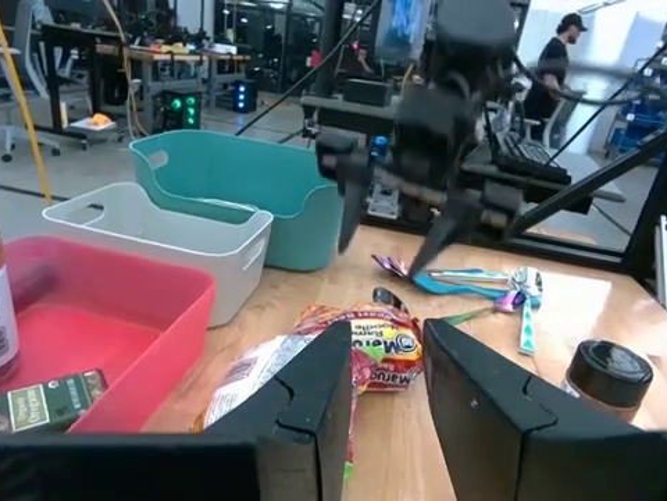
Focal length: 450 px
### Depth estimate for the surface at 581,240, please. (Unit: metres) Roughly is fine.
0.81 m

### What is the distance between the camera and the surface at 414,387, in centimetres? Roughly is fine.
39 cm

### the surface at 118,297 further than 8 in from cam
Yep

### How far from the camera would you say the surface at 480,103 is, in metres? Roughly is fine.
0.37 m

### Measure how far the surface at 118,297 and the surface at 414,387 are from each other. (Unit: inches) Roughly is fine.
11 in

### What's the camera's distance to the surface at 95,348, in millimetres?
377 mm

